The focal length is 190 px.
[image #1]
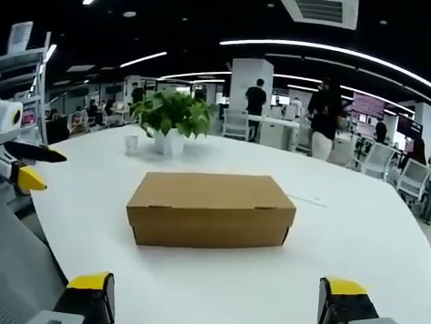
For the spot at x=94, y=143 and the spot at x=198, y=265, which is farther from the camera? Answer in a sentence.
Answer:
That's the spot at x=94, y=143.
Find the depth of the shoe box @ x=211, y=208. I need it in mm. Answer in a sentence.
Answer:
The camera is 302 mm from the shoe box @ x=211, y=208.
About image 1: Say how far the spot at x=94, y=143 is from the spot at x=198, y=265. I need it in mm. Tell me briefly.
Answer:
Roughly 1222 mm in a straight line.
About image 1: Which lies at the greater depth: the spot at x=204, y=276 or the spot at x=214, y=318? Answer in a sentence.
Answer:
The spot at x=204, y=276 is more distant.
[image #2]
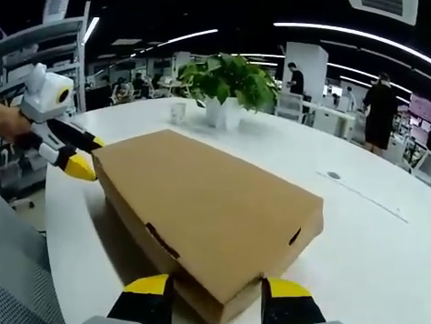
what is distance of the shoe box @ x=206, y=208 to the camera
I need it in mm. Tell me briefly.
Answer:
Roughly 149 mm from the viewpoint.
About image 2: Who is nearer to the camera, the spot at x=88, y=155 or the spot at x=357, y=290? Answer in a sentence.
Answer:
The spot at x=357, y=290 is the nearer one.
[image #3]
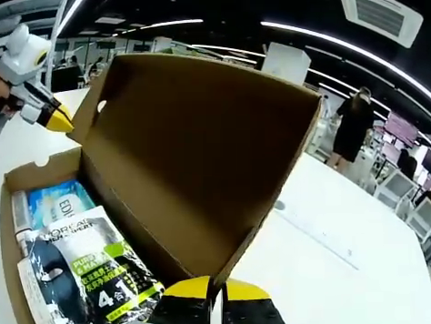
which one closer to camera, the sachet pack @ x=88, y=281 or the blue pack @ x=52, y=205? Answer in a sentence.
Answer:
The nearer one is the sachet pack.
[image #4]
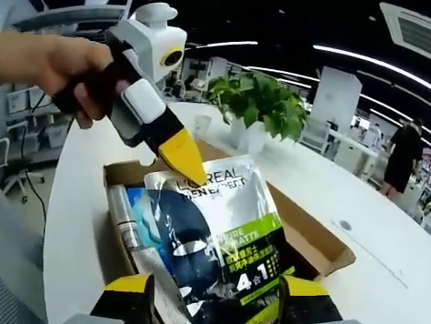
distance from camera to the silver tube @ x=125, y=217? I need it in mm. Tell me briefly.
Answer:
Looks like 226 mm.
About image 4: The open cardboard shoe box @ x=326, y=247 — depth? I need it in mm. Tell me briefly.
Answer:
Estimated at 271 mm.
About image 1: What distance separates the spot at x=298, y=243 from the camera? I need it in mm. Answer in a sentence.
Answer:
I'd estimate 350 mm.
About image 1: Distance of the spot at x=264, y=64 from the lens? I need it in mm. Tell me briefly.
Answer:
Looks like 5248 mm.
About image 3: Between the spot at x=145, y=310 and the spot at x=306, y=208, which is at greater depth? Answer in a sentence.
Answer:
The spot at x=306, y=208 sits farther back.
